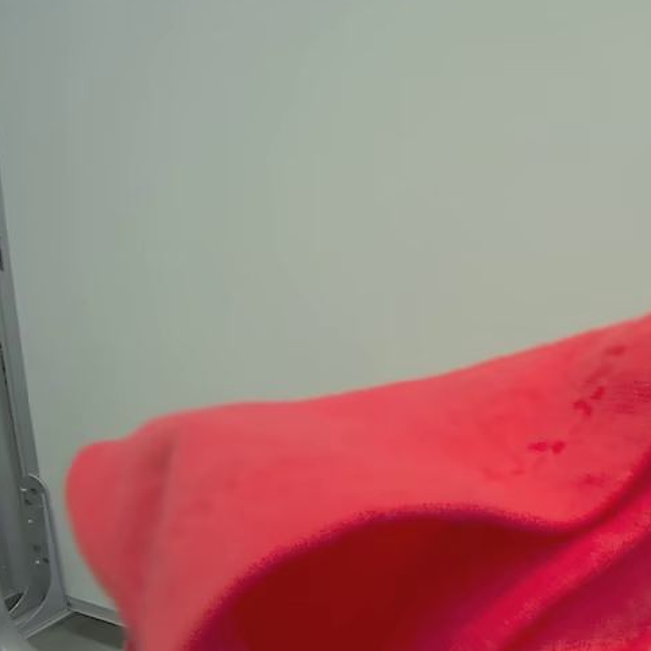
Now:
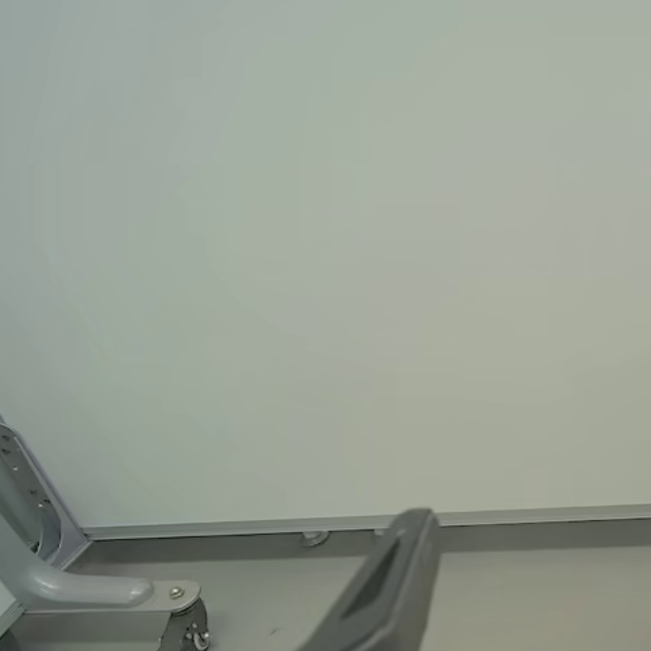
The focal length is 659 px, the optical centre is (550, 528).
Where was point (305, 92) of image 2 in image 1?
[444, 304]
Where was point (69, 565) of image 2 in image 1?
[38, 632]
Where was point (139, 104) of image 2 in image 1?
[288, 263]
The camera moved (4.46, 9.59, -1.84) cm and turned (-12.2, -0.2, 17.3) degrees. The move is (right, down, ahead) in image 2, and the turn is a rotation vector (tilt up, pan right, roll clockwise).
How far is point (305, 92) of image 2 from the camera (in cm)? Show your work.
Same point in image 1: (444, 304)
Lens distortion: too large to triangulate
Depth ≈ 56.8 cm
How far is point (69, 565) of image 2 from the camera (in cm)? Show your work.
Same point in image 1: (38, 632)
Lens distortion: too large to triangulate
Depth ≈ 90.6 cm
